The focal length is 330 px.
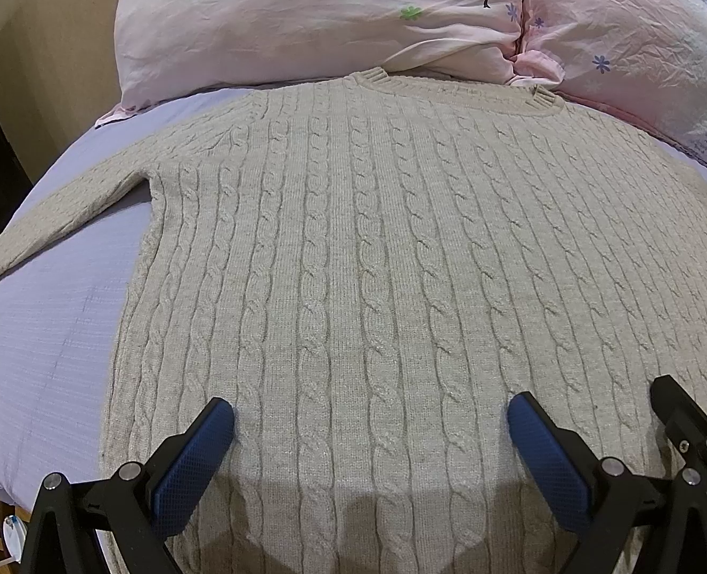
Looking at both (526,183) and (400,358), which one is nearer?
(400,358)

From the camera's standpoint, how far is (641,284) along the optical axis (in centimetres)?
13.6

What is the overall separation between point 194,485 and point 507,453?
0.11 m

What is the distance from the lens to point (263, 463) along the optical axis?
0.349 feet

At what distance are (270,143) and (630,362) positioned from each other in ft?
0.85

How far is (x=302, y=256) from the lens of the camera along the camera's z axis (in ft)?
0.52

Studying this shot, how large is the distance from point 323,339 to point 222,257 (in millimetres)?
71

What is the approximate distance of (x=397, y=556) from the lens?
0.08 meters

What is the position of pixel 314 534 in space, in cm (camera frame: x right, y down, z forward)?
(-1.5, 8.6, 9.1)

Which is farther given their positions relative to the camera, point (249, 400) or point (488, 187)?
point (488, 187)

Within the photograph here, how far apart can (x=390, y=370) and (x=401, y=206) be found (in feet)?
0.30

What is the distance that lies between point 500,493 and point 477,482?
11 millimetres

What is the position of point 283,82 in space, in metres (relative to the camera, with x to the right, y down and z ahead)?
(-0.089, -0.255, 0.346)

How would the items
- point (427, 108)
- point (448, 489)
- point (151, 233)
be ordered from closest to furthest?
point (448, 489) → point (151, 233) → point (427, 108)

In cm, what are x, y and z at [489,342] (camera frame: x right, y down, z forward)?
(5.7, 2.2, 12.7)

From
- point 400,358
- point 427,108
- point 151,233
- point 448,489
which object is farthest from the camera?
point 427,108

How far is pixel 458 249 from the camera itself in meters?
0.15

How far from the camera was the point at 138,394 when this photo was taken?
119 millimetres

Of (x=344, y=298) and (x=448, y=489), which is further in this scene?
(x=344, y=298)

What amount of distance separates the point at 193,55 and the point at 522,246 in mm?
427

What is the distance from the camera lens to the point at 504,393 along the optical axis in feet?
0.38

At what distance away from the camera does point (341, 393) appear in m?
0.12

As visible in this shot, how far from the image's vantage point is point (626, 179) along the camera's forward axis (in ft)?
0.64
